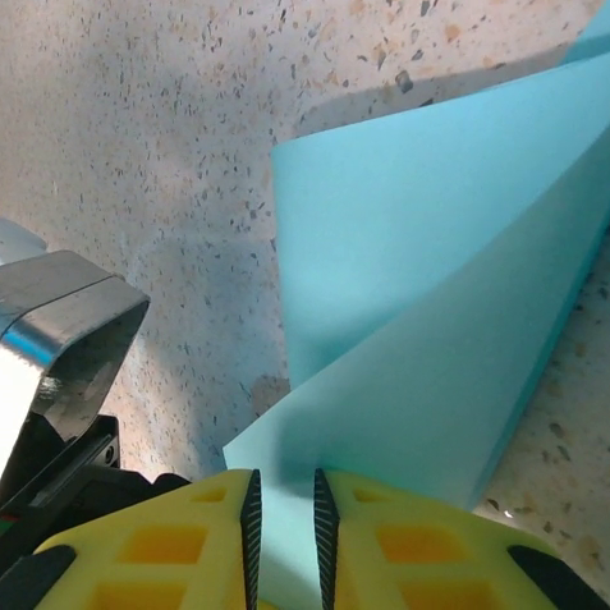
Question: Compute the depth of the silver labelled box @ (12, 367) in camera coordinates. (in inches)
Answer: Approx. 3.2 inches.

Question: What planar nudge makes the fingers point straight at the sheet @ (445, 329) (inches)?
Answer: 1.1 inches to the right / 1.2 inches up.

Question: How far do I need to slide sideways to line up with the silver labelled box @ (12, 367) (inches)?
Answer: 1.8 inches to the left.

Question: In the wrist-mounted camera's frame, is an up or a down shift needed to point at the silver labelled box @ (12, 367)?
Answer: Up.

Question: How far does the arm still need to advance before the fingertips are even with the sheet @ (445, 329) (inches)?
Answer: Approx. 0.4 inches.

